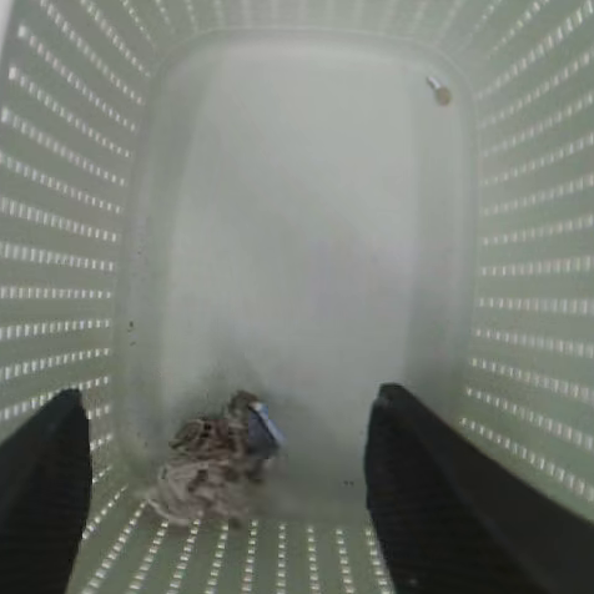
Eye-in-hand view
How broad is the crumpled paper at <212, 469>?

3.7 centimetres

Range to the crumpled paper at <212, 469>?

22.1 centimetres

